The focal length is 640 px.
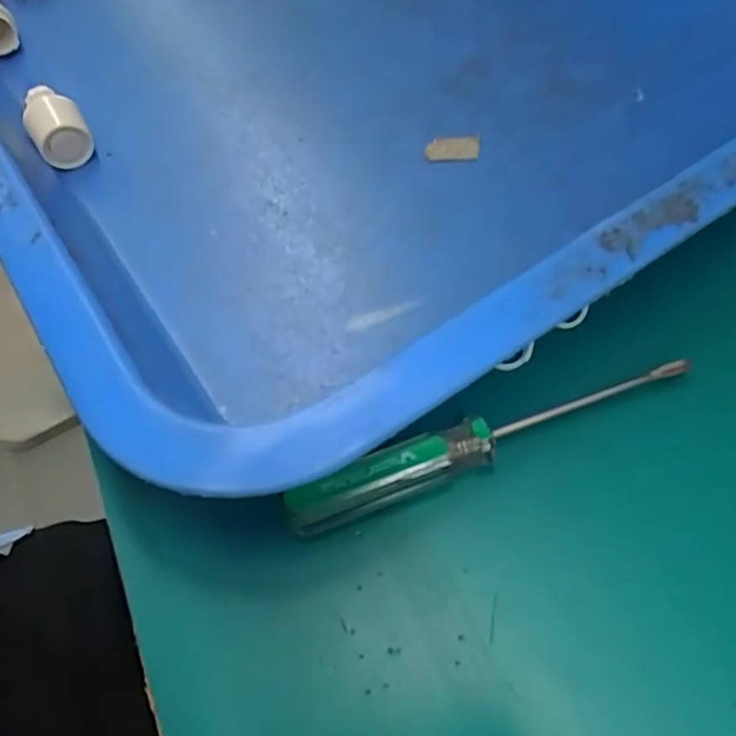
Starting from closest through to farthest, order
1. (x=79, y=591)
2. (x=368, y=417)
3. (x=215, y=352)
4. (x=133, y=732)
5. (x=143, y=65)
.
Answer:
(x=368, y=417), (x=215, y=352), (x=133, y=732), (x=79, y=591), (x=143, y=65)

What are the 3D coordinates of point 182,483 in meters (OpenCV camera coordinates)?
(-0.041, 0.025, 0.142)

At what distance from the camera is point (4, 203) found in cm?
19.2

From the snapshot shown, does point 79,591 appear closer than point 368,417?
No

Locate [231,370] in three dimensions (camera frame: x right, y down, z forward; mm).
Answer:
(-42, 1, 197)

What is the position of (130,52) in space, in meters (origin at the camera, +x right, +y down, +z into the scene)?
(-0.252, -0.335, 0.684)

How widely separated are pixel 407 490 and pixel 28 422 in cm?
97.1

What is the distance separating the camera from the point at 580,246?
165mm

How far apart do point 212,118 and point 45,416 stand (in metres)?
0.53

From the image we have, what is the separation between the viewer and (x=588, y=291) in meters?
0.16

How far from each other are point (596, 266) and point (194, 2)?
0.54 metres

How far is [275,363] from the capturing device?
0.649 ft

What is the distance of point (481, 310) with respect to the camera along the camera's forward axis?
0.16m

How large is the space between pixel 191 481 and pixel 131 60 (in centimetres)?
69.6

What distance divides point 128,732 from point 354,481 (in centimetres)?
18.3

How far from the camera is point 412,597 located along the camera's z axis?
161mm

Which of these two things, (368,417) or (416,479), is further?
(416,479)

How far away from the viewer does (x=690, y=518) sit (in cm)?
19.9

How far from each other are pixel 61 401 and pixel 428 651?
3.185 ft

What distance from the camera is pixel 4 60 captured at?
299 millimetres

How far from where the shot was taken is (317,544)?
0.543 ft

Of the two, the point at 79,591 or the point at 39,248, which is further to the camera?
the point at 79,591

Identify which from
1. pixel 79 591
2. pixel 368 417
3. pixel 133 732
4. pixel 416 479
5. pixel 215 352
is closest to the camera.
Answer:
pixel 368 417
